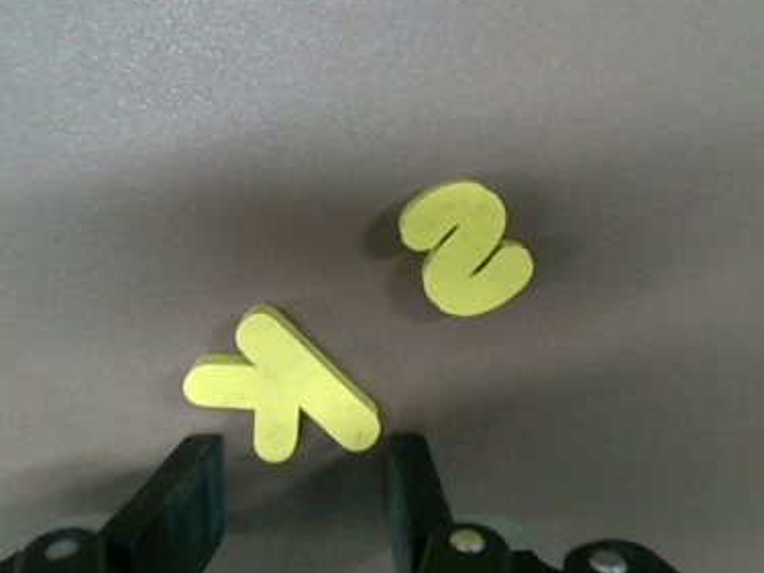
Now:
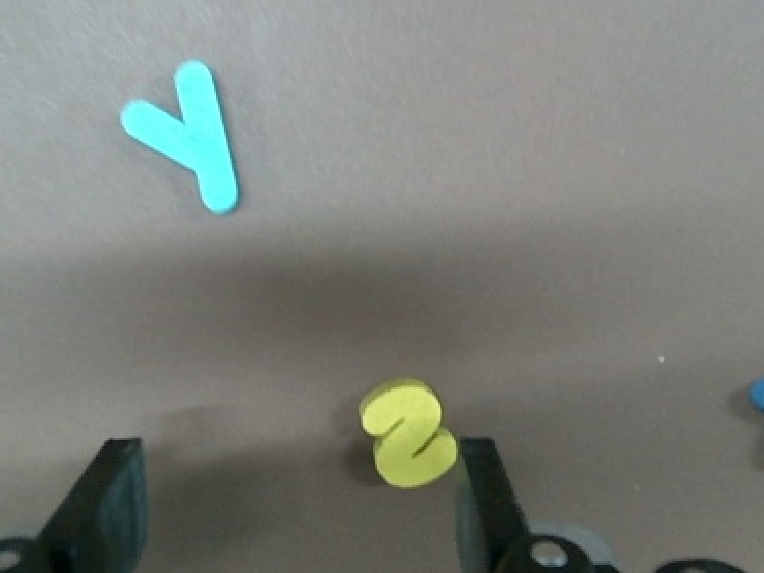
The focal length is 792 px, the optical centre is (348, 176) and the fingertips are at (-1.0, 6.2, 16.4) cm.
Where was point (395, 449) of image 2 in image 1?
[449, 267]
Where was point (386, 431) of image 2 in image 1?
[434, 244]
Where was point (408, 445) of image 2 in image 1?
[465, 260]
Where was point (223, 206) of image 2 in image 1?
out of view
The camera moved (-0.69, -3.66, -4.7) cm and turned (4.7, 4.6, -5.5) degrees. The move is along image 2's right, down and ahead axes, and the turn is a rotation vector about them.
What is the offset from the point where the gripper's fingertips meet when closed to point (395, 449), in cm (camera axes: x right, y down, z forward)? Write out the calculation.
In image 1: (449, 267)
Lens distortion: small
Corrected for the turn = (449, 267) rotated by (-4.7, -4.6, 5.5) degrees = (374, 339)
Parallax in y = 339 - 449 = -110 px
Pixels from centre = 339 - 176 = 163 px
Depth = (focal length * move down - pixels from centre * move ahead) / parallax = (792 * (-3.66) - 163 * (-4.7)) / (-110) = (-2898.72 - (-766.1)) / (-110) = -2132.62 / (-110) = 19.4 cm
Right of the camera = (x - centre x) * depth / focal length = (395 - 348) * 19.4 / 792 = 1.2 cm
Down from the camera = (y - centre y) * depth / focal length = (449 - 176) * 19.4 / 792 = 6.7 cm
From the fingertips = (right, down, depth) - fingertips = (1.2, 6.7, 19.4) - (-1.0, 6.2, 16.4) = (2.2, 0.5, 3.0) cm
Would closing now pinch that exact spot? no
